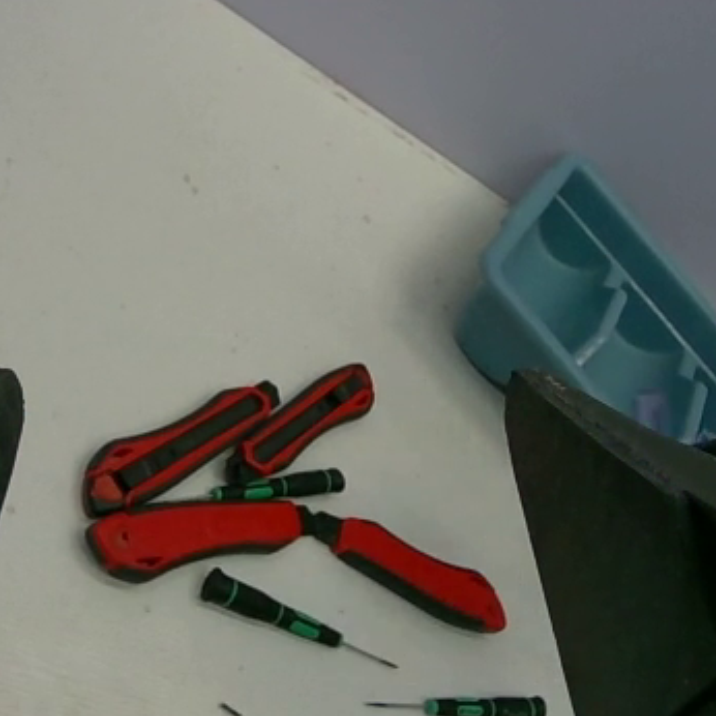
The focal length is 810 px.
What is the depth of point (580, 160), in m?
0.833
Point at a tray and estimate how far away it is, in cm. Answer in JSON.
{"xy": [557, 267], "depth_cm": 86.4}
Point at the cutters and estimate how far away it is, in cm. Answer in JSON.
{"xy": [216, 443], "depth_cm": 49.7}
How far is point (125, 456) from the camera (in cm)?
45.7
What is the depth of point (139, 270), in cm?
55.1
